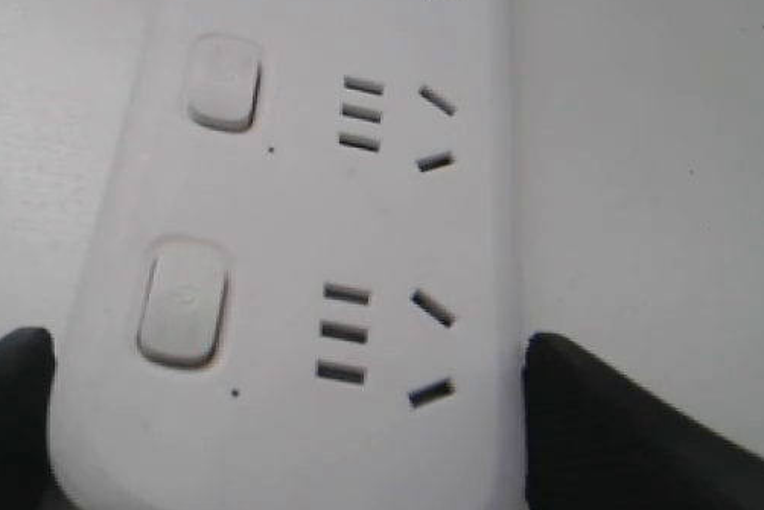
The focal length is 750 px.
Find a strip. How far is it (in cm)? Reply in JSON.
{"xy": [300, 471], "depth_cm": 9.3}
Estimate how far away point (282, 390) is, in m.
0.10
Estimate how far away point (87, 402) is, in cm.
9.3
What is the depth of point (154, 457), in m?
0.09
